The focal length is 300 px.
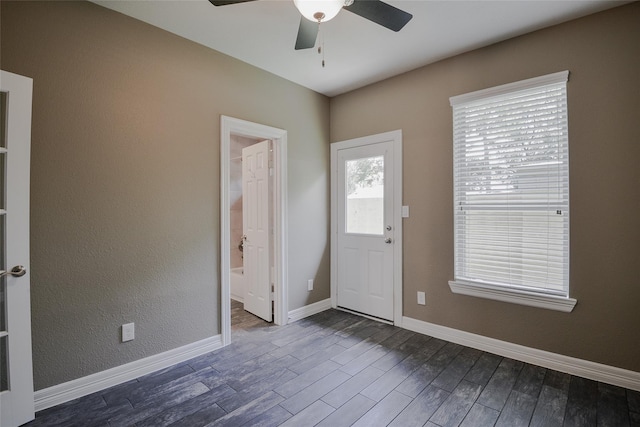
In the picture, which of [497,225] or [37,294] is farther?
[497,225]

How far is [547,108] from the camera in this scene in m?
2.46

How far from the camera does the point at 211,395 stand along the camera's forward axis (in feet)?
6.95

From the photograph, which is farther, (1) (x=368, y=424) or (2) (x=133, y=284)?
(2) (x=133, y=284)

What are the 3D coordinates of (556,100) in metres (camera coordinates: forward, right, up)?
(2.42, 1.88, 0.90)

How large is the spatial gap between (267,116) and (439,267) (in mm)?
2380

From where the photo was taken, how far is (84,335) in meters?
2.14

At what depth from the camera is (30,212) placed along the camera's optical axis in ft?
6.37

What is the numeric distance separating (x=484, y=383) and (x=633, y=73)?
2459 millimetres

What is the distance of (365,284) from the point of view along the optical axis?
3.64 m

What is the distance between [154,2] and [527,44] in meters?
2.94

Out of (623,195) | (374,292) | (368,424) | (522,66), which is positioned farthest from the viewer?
(374,292)

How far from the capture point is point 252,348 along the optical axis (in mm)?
2832

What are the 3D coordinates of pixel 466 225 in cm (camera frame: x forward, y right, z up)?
(289, 139, -11)

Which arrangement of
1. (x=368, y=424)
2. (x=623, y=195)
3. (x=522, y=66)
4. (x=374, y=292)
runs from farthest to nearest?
(x=374, y=292), (x=522, y=66), (x=623, y=195), (x=368, y=424)

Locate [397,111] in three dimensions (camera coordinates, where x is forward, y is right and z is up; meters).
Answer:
(3.35, 0.85, 1.12)

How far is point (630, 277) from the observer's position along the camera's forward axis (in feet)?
7.10

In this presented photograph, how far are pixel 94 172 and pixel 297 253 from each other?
2.10m

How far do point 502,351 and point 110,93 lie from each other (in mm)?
3812

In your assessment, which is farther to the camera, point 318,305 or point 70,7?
point 318,305

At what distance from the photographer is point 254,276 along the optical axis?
3.73 metres

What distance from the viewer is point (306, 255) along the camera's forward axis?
3.70 m

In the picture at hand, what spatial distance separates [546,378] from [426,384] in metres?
0.94
